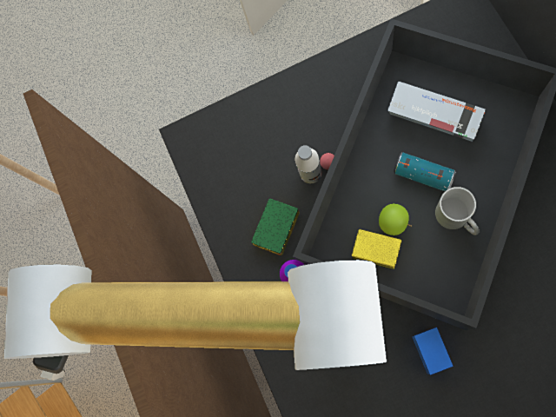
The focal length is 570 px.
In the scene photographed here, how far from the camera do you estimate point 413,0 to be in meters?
2.15

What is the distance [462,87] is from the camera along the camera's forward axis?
1371mm

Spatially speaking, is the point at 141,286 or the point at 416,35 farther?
the point at 416,35

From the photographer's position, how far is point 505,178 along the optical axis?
1.30m

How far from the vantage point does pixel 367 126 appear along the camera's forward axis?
1.38 meters

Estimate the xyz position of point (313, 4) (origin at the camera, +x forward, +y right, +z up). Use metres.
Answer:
(2.206, 0.137, 0.789)

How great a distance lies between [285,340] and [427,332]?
2.085 feet

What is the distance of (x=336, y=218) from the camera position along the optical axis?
4.386ft

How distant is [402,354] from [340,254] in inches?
10.25

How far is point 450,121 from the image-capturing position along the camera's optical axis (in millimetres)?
1271

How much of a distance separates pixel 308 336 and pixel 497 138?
915 millimetres

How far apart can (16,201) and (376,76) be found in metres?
1.50

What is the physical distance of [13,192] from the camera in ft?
7.18

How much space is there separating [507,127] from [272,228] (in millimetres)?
608

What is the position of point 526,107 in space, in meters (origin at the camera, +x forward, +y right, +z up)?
(1.335, 0.596, 0.242)

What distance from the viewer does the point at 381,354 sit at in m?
0.62

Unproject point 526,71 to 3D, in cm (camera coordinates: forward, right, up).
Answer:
(126.4, 56.2, 31.0)

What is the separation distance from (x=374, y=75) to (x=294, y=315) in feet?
2.68

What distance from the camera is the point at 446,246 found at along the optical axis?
4.210ft
